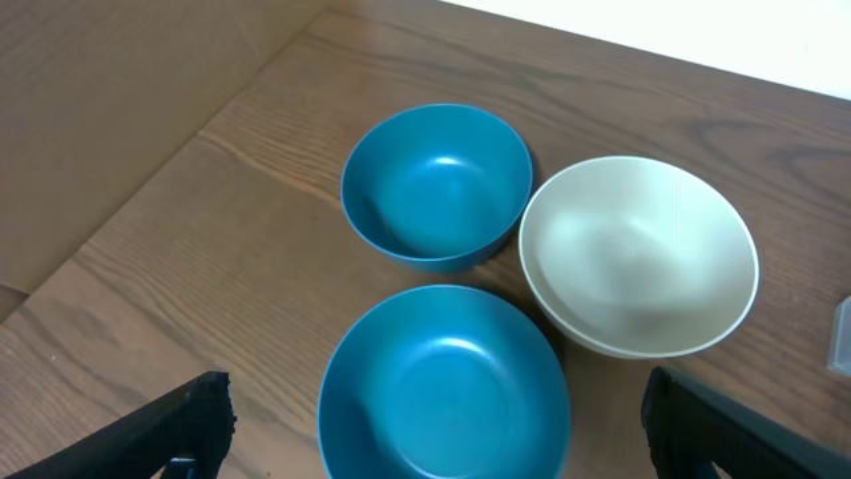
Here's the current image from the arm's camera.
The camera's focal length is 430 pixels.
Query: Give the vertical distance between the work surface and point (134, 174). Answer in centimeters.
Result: 1.6
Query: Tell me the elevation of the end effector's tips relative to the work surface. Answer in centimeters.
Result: 26.5
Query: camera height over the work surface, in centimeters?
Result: 36.3
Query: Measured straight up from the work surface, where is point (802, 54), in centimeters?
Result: 3.4
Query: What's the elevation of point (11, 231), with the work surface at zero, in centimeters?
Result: 5.9
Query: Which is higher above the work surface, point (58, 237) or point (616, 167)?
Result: point (616, 167)
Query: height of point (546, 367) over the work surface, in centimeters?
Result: 5.5
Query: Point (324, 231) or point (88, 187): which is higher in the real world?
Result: point (88, 187)
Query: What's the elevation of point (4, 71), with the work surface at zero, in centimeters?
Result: 16.0
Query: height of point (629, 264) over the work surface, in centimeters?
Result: 0.0
